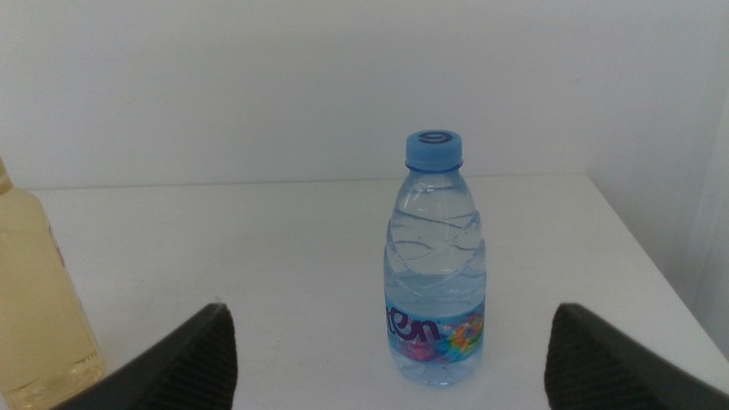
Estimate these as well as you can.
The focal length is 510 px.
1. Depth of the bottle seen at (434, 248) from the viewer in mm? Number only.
298
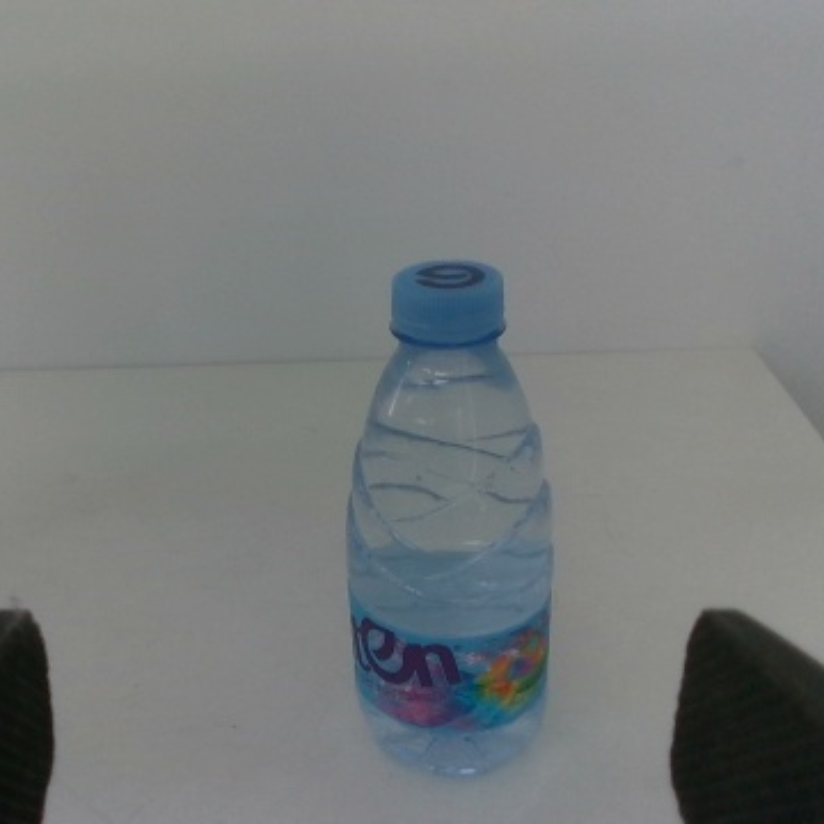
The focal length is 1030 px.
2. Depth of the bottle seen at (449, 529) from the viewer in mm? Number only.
299
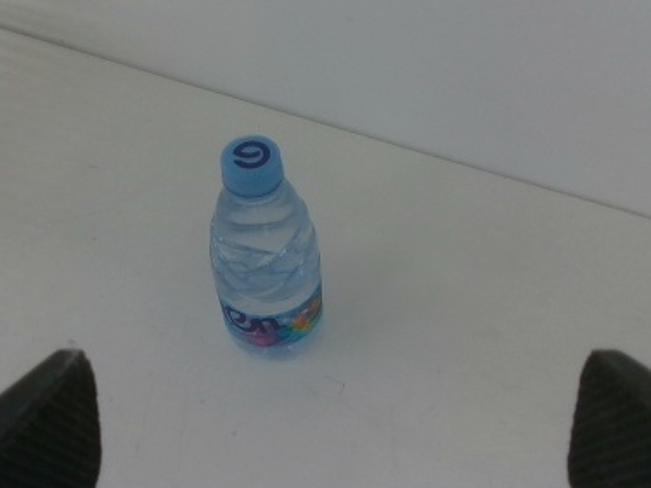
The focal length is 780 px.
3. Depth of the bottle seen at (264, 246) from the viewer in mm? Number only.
416
